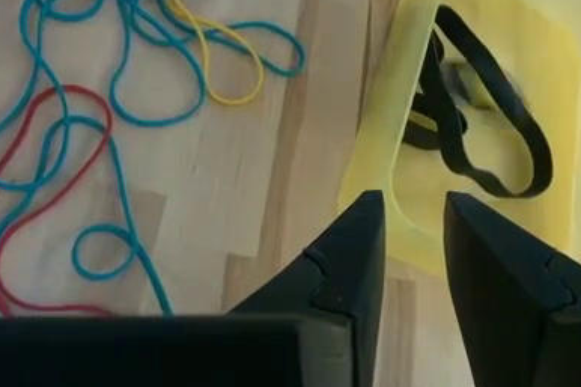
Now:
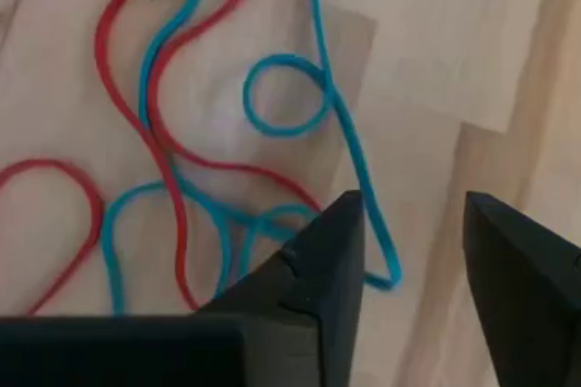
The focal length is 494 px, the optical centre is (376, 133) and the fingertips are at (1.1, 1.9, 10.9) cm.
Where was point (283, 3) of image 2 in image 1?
[98, 192]
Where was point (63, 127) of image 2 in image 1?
out of view
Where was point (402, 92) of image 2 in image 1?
[186, 239]
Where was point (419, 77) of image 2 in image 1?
[196, 228]
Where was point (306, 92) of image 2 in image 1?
[117, 248]
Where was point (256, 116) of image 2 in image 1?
[81, 267]
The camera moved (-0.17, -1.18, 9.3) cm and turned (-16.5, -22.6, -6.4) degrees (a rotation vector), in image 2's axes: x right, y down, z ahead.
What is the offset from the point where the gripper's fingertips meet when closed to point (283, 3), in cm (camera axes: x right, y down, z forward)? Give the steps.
Match in image 1: (98, 192)
Lens distortion: small
Corrected for the turn = (98, 192) rotated by (16.5, 22.6, 6.4) degrees = (319, 31)
Parallax in x = 319 − 283 = 36 px
Pixels from centre = 319 − 376 = -57 px
Depth = (focal length × move right − pixels from centre × move ahead) / parallax = (494 × (-0.17) − (-57) × 9.3) / 36 = (-83.98 − (-530.1)) / 36 = 446.12 / 36 = 12.4 cm
Right of the camera = (x − centre x) × depth / focal length = (283 − 376) × 12.4 / 494 = -2.3 cm
Down from the camera = (y − centre y) × depth / focal length = (3 − 133) × 12.4 / 494 = -3.3 cm
From the fingertips = (right, down, depth) − fingertips = (-2.3, -3.3, 12.4) − (1.1, 1.9, 10.9) = (-3.4, -5.2, 1.5) cm
Between the fingers? no
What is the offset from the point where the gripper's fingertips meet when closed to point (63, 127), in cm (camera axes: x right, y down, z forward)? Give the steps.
Match in image 1: out of view, so can't triangulate
Depth by eye ≈ 12.4 cm
Right of the camera = (x − centre x) × depth / focal length = (63 − 376) × 12.4 / 494 = -7.9 cm
Down from the camera = (y − centre y) × depth / focal length = (127 − 133) × 12.4 / 494 = -0.2 cm
From the fingertips = (right, down, depth) − fingertips = (-7.9, -0.2, 12.4) − (1.1, 1.9, 10.9) = (-9.0, -2.1, 1.5) cm
Between the fingers? no
